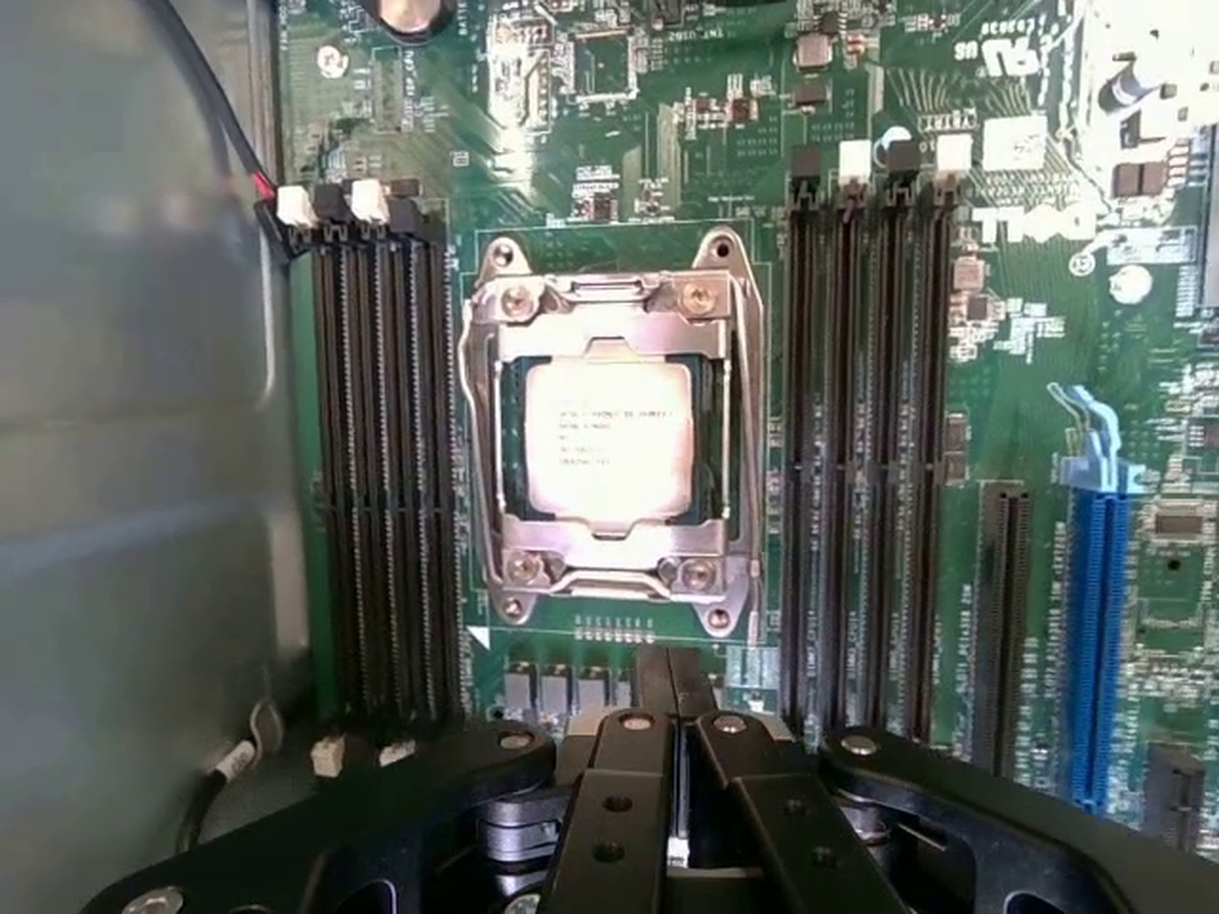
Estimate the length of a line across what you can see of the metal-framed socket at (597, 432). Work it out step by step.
Actual size ≈ 7.8 cm
Endpoints: (471, 432), (764, 432)
Apparent size = 764 - 471 = 293 px
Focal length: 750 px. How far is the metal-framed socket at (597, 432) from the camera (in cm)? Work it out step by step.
Distance from the camera = focal length · actual size / apparent size = 750 · 7.8 / 293 = 20.0 cm
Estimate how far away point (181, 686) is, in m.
0.180
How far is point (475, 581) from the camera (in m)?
0.211
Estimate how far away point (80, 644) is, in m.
0.151
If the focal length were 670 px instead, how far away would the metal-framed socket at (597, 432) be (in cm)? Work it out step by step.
Distance from the camera = focal length · actual size / apparent size = 670 · 7.8 / 293 = 17.8 cm
